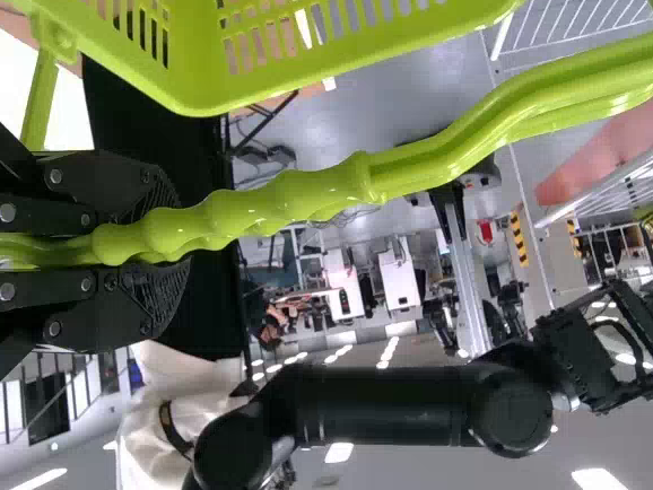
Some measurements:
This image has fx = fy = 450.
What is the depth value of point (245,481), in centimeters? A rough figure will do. 42 cm
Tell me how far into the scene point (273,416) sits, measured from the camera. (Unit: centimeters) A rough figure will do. 45 cm
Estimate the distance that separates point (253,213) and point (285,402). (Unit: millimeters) 361 mm
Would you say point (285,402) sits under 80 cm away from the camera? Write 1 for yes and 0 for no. 1
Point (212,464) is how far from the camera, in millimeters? 426 mm
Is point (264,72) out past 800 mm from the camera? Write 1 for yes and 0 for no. 0
